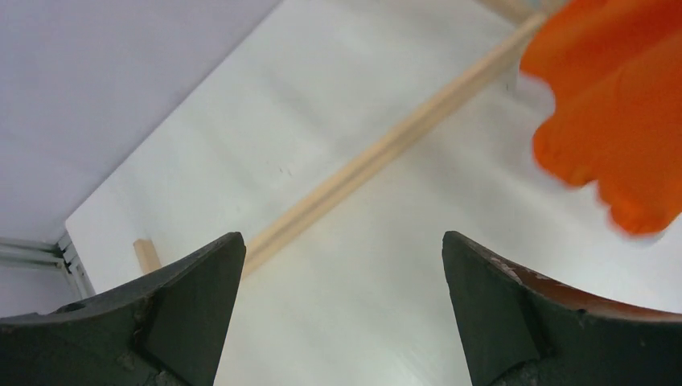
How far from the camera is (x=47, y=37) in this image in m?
0.414

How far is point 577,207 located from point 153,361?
400mm

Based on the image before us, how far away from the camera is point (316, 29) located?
540 mm

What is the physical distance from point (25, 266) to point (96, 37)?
38.6 cm

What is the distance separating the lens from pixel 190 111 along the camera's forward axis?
1.856 feet

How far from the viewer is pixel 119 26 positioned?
45.3 centimetres

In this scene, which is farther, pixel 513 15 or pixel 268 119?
pixel 268 119

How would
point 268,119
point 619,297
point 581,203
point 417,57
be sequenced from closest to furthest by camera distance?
point 619,297 → point 581,203 → point 417,57 → point 268,119

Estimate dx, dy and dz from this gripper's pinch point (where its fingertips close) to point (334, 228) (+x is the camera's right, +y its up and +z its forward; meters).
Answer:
(-0.013, -0.024, 0.282)

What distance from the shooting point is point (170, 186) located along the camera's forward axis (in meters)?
0.531

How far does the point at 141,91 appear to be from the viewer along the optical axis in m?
0.527

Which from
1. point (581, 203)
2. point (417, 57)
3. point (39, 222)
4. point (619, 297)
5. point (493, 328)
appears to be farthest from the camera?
point (39, 222)

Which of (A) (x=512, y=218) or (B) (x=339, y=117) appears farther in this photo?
(B) (x=339, y=117)

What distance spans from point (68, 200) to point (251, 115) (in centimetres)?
33.9

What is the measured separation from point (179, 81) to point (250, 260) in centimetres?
33.0

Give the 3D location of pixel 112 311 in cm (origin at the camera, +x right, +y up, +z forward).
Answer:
(-4.6, -2.3, 6.7)

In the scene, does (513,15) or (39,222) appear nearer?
(513,15)

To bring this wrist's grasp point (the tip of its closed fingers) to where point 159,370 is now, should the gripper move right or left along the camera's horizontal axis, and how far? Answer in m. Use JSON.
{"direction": "left", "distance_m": 0.042}

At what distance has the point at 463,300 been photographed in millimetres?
120

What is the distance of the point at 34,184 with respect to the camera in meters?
0.512

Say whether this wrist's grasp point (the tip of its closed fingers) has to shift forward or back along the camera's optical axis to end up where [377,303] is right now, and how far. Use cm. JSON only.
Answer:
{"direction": "forward", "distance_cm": 23.9}

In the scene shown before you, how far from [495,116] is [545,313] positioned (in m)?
0.387

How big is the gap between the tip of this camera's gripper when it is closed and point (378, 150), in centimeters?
26.9

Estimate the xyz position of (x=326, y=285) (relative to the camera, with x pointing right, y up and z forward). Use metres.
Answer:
(-0.023, -0.109, 0.412)

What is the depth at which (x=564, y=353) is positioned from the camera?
0.214 feet

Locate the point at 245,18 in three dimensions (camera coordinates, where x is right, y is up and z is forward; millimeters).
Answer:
(-164, 286, 561)

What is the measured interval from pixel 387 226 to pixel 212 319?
1.028 ft
